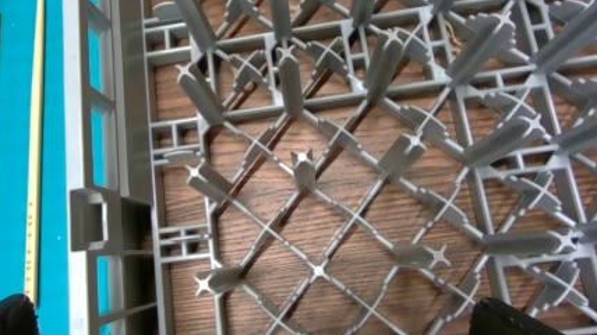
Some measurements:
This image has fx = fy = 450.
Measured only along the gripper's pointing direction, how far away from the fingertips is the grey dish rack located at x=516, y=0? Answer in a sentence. The approach-axis offset between the TCP and the grey dish rack located at x=516, y=0 is 23.9 centimeters.
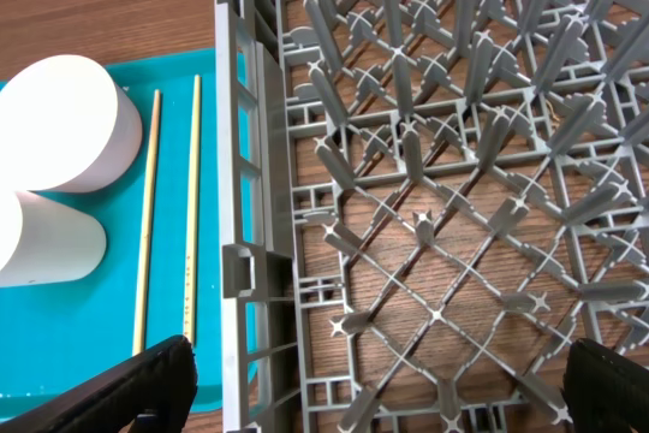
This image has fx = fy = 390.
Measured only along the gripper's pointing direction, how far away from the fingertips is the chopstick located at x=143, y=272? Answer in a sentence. The approach-axis offset between the TCP and the chopstick located at x=143, y=272 is 20.2 centimeters.
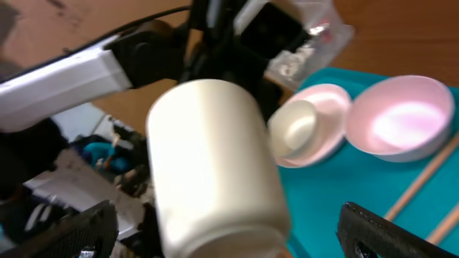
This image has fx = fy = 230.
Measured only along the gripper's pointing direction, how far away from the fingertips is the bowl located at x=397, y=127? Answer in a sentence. The approach-axis offset between the TCP and the bowl located at x=397, y=127 is 22.9 centimeters.
